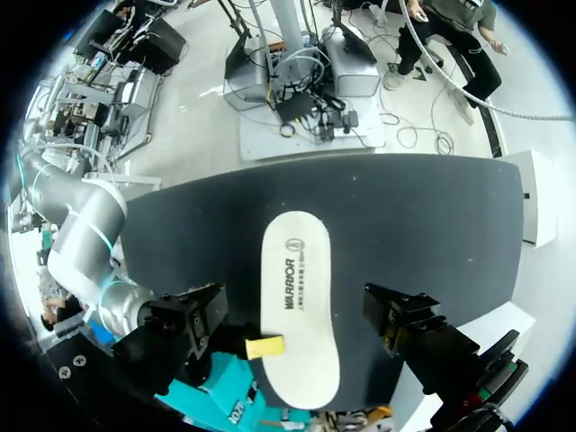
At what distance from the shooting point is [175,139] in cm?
114.8

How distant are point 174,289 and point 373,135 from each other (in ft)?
3.565

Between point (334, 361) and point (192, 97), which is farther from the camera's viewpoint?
point (192, 97)

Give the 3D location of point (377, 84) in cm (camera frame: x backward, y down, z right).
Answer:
(-71.0, -69.8, 42.7)

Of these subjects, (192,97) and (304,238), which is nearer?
(304,238)

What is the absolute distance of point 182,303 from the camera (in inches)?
2.63

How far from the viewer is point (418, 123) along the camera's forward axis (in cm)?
91.9

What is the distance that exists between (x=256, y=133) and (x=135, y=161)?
1.306m

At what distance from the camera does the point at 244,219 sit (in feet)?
1.085

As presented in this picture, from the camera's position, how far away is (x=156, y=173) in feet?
3.962

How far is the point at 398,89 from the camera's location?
899 millimetres

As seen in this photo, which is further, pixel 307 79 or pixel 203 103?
pixel 203 103

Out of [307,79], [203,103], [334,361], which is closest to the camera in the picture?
[334,361]

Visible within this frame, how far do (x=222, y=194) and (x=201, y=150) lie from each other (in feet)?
3.299

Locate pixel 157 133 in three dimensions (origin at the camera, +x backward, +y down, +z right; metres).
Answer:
(-1.183, -0.750, -1.163)

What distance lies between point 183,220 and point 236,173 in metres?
0.159

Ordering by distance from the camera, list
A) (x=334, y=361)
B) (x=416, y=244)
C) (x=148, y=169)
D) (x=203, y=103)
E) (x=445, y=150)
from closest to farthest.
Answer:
(x=334, y=361), (x=416, y=244), (x=445, y=150), (x=203, y=103), (x=148, y=169)

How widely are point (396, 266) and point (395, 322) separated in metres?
0.270

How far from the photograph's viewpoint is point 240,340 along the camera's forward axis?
15.3 cm

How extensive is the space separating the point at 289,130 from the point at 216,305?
99.9 centimetres

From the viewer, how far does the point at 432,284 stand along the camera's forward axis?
28.0 centimetres

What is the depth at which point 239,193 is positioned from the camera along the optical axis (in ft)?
1.078

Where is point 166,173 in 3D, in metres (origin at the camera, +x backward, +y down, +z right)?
(-1.184, -0.368, -0.964)
